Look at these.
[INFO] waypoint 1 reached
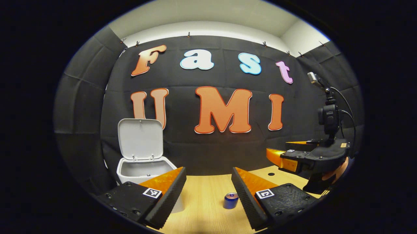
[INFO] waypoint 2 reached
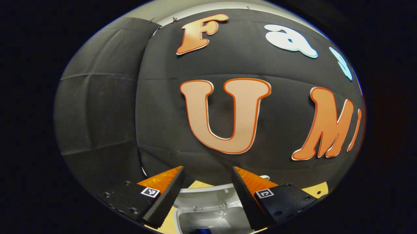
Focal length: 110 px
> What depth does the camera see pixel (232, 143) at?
14.0 in.
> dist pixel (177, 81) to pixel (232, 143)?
14.0 in.
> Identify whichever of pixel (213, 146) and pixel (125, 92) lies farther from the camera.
Pixel (125, 92).
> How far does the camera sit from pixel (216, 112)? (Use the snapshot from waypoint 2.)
14.5 in.
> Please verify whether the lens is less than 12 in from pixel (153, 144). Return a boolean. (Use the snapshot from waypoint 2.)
False
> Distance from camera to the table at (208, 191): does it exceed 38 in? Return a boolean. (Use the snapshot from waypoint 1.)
False
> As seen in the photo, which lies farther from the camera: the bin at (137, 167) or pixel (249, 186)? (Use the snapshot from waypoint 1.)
The bin at (137, 167).
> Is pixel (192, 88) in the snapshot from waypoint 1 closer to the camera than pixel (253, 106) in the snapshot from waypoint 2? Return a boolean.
False
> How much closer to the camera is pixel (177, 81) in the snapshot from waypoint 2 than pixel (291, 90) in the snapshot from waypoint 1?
11.6 in.
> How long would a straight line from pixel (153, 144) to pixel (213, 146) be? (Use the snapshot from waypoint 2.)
15.8 in.
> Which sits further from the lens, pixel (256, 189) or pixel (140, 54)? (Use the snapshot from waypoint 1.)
Pixel (140, 54).
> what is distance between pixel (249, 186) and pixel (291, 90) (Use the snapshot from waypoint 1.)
40.5 in.
